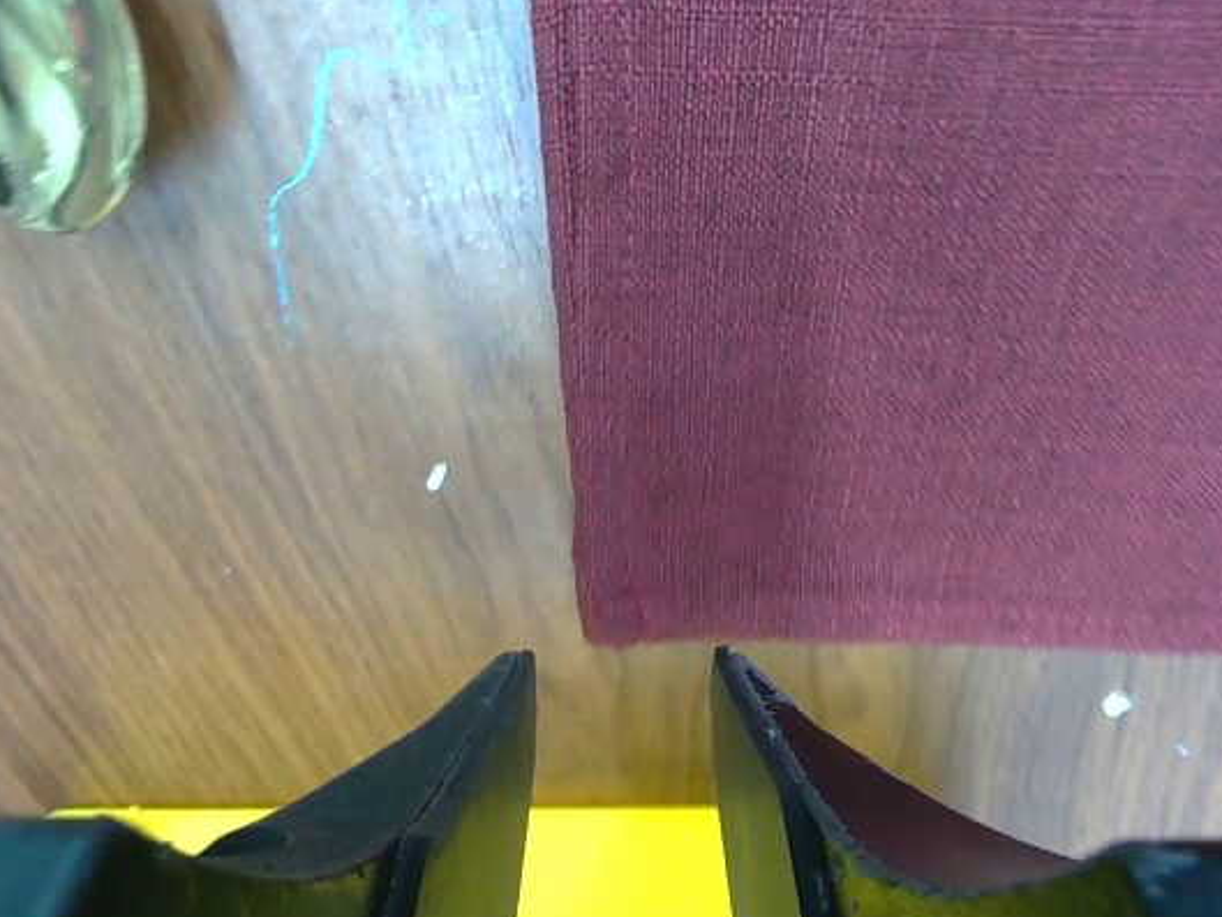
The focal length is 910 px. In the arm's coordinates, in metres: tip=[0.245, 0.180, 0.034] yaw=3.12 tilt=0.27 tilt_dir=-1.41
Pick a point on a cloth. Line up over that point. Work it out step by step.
Cloth: at (950, 289)
Spot straight below the gripper: (627, 578)
Gap right in the picture ≈ 0.048 m
Gap up in the picture ≈ 0.056 m
Picture right, in the arm's axes = (cos(yaw), sin(yaw)) = (cos(3.12), sin(3.12)) = (-1.000, 0.022)
Picture up, in the arm's axes = (-sin(yaw), cos(yaw)) = (-0.022, -1.000)
Move = gap right * picture right + gap up * picture up = 0.048 * (-1.000, 0.022) + 0.056 * (-0.022, -1.000) = (-0.049, -0.055) m
Target = tip + move = (0.245, 0.180) + (-0.049, -0.055) = (0.196, 0.125) m
Distance to move = sqrt((-0.049)^2 + (-0.055)^2) = 0.074 m
Lined up before the move (within 0.02 m)? 0.074 >= 0.02, so no
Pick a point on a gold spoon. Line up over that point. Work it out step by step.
Gold spoon: at (21, 81)
Spot straight below the gripper: (627, 578)
Gap right in the picture ≈ -0.075 m
Gap up in the picture ≈ 0.085 m
Picture right, in the arm's axes = (cos(yaw), sin(yaw)) = (cos(3.12), sin(3.12)) = (-1.000, 0.022)
Picture up, in the arm's axes = (-sin(yaw), cos(yaw)) = (-0.022, -1.000)
Move = gap right * picture right + gap up * picture up = -0.075 * (-1.000, 0.022) + 0.085 * (-0.022, -1.000) = (0.073, -0.087) m
Target = tip + move = (0.245, 0.180) + (0.073, -0.087) = (0.318, 0.093) m
Distance to move = sqrt(0.073^2 + (-0.087)^2) = 0.114 m
Lined up before the move (within 0.02 m)? 0.114 >= 0.02, so no
